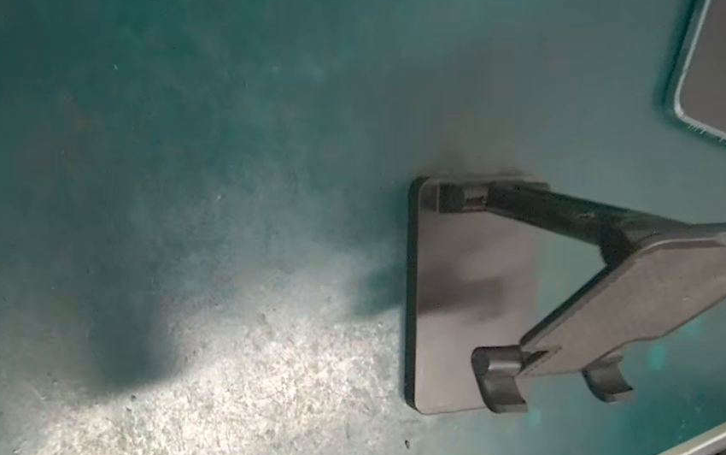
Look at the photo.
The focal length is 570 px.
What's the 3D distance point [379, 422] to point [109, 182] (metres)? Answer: 0.179
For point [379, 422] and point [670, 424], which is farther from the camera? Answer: point [670, 424]
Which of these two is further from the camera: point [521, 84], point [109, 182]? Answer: point [521, 84]
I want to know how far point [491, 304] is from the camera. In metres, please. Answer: 0.320
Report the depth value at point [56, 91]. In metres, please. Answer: 0.223
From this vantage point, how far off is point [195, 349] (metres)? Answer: 0.257
